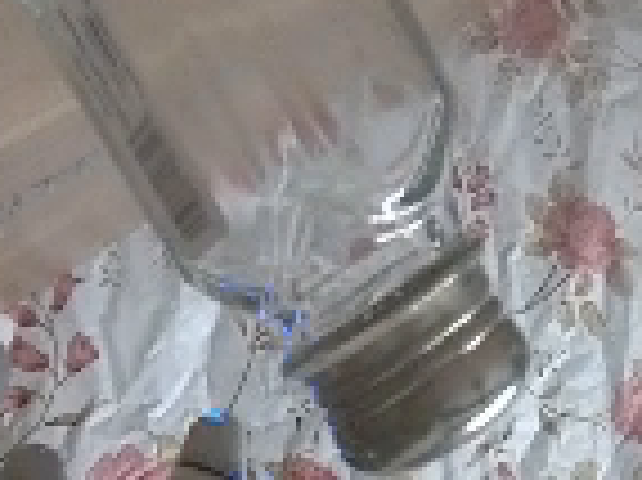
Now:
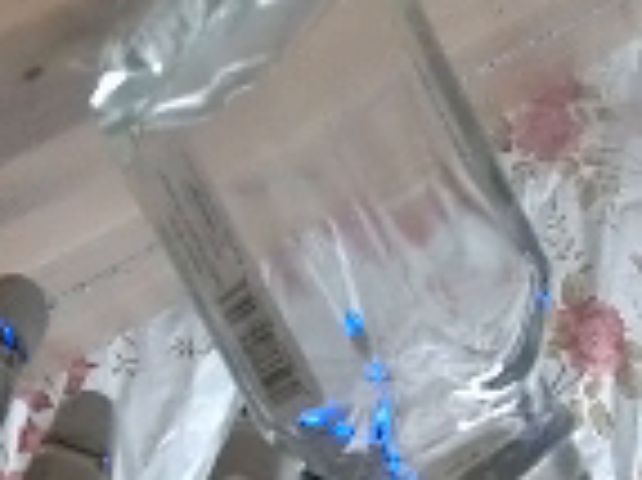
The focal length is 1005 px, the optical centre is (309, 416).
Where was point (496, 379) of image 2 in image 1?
[401, 199]
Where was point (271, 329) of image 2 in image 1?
[177, 165]
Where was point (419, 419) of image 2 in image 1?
[327, 242]
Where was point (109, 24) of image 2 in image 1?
out of view
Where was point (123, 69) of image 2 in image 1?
out of view
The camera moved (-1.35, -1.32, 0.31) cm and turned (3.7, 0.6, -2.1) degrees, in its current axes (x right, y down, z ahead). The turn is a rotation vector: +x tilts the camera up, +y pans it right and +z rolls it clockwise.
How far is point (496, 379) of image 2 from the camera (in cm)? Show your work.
Match in image 1: (401, 199)
Lens distortion: small, but non-square pixels can throw off triangulation
Depth by eye ≈ 14.0 cm
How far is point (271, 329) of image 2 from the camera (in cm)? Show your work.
Match in image 1: (177, 165)
Lens distortion: small, but non-square pixels can throw off triangulation
Depth by eye ≈ 14.1 cm
